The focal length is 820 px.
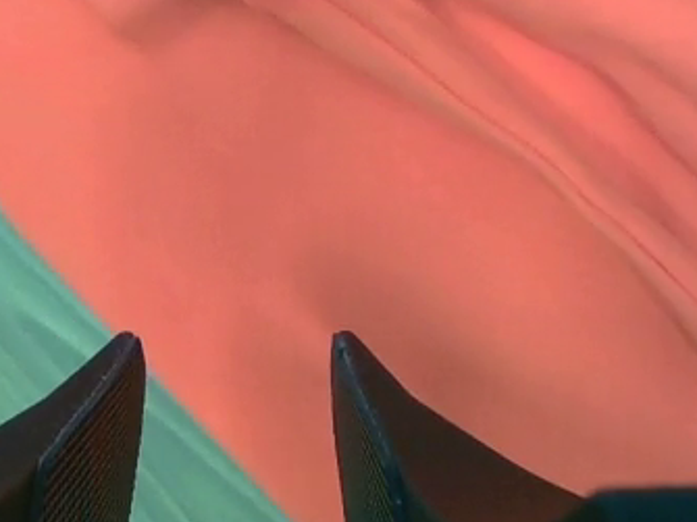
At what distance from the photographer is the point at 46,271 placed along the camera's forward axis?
0.210 m

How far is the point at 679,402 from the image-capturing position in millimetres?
181

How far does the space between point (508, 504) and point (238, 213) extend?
0.130 metres

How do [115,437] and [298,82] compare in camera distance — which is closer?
[115,437]

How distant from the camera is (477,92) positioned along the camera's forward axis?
176 millimetres

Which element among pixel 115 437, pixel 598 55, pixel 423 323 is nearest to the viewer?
pixel 115 437

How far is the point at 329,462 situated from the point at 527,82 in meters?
0.101

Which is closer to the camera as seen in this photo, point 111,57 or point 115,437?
point 115,437

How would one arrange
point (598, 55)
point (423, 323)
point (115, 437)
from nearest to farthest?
point (115, 437)
point (598, 55)
point (423, 323)

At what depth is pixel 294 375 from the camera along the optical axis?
200 millimetres

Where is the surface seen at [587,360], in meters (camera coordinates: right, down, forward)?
(0.051, 0.022, 0.183)

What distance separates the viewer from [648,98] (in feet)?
0.535

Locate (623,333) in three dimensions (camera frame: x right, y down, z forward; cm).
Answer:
(5.8, 1.5, 18.0)

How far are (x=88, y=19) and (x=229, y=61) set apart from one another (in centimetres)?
3.8

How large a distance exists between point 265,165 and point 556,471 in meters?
0.096

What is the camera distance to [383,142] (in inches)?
7.18

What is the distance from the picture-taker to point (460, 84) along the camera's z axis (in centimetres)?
17.6

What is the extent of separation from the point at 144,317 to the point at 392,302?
6.4 centimetres

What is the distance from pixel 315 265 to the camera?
192 mm

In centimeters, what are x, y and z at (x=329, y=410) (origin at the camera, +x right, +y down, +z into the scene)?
(-0.5, 3.6, 20.0)

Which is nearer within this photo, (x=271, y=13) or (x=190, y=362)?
(x=271, y=13)

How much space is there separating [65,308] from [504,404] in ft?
0.374

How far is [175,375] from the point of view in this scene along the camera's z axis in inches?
8.20
